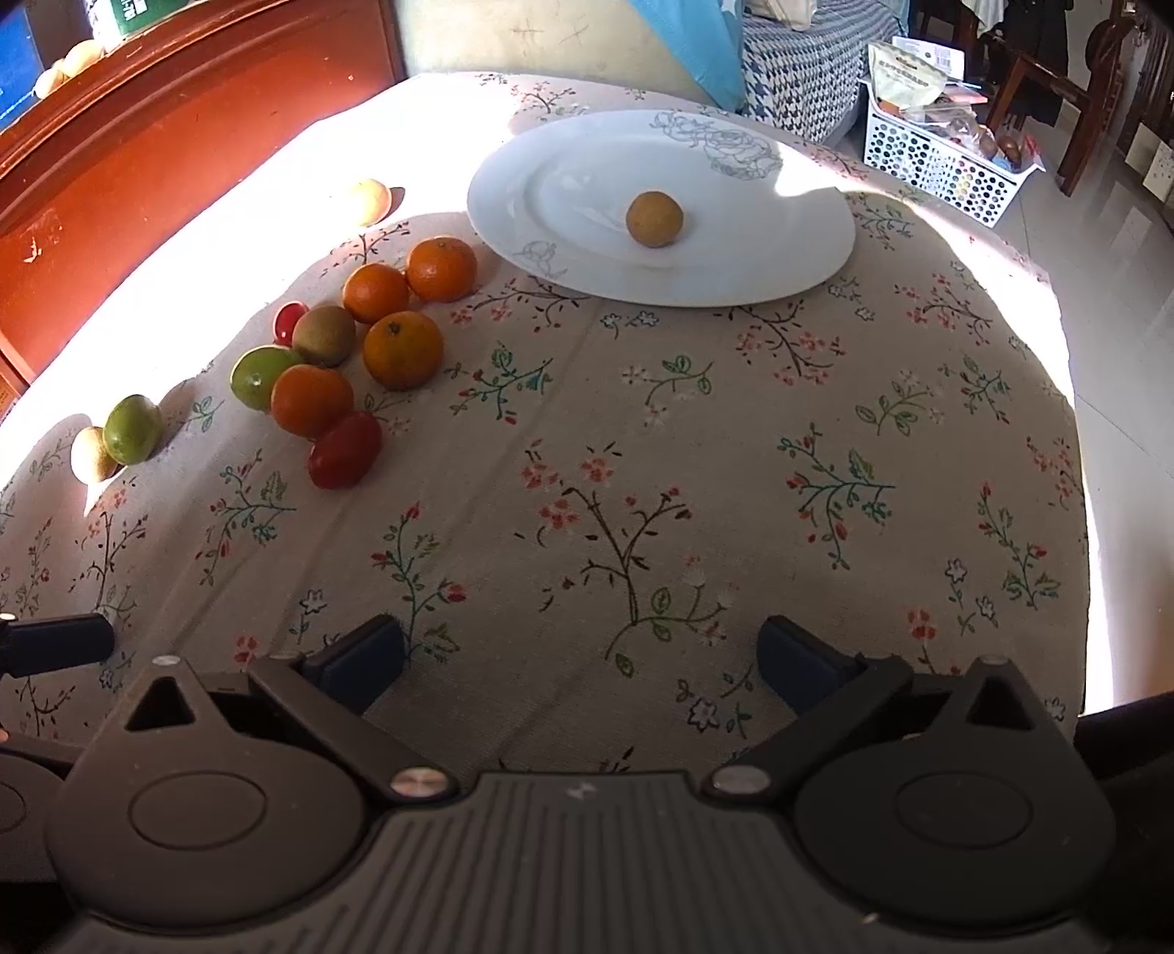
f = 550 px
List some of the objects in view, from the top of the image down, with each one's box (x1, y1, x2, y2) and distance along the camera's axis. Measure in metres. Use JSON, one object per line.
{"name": "white plastic basket", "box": [864, 82, 1041, 226], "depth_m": 0.847}
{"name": "white oval plate", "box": [467, 111, 856, 307], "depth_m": 0.258}
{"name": "red cherry tomato", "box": [273, 302, 308, 347], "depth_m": 0.214}
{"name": "green fruit", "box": [292, 305, 355, 367], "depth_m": 0.200}
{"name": "green fruit", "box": [230, 345, 305, 412], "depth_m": 0.185}
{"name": "green fruit", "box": [102, 395, 164, 465], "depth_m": 0.177}
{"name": "red cherry tomato", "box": [308, 412, 382, 489], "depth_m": 0.172}

